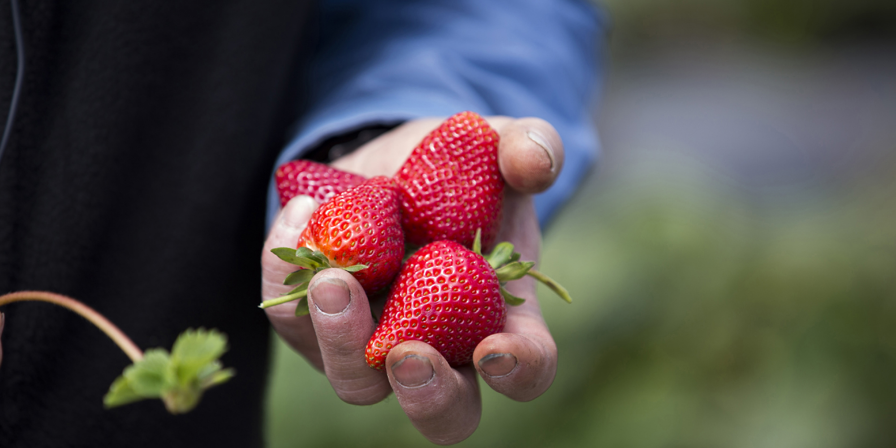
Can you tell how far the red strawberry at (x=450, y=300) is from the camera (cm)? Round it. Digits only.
26

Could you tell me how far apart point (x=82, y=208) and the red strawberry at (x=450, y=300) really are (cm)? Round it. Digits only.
14

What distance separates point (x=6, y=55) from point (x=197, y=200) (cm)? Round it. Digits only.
9

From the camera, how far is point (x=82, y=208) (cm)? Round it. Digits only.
30

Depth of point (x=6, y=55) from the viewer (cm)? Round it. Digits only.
28

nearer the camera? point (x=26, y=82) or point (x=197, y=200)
point (x=26, y=82)

